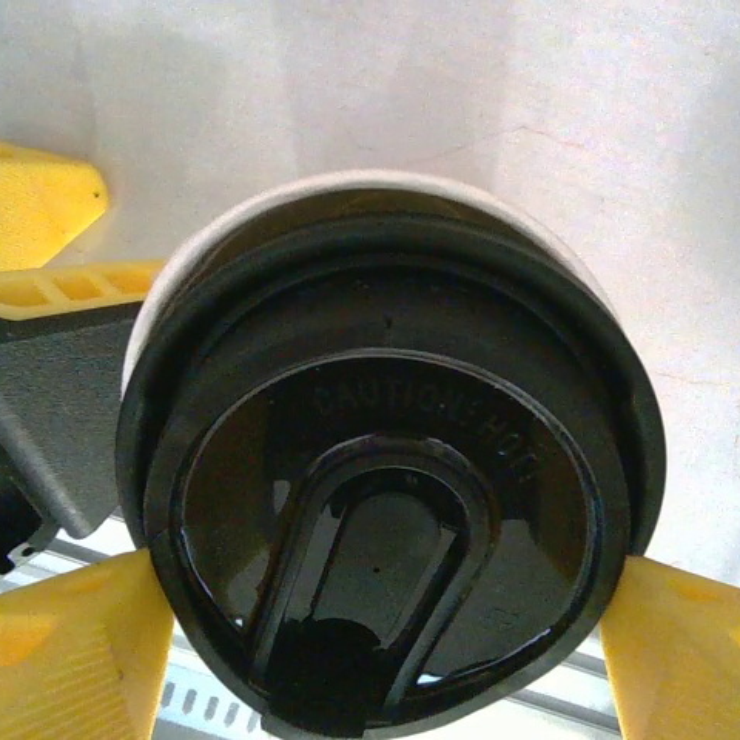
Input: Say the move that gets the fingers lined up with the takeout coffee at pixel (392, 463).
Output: Right 0 millimetres / up 26 millimetres.
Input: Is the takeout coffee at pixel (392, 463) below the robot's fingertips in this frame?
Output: No.
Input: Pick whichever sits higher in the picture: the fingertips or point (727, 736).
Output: The fingertips.
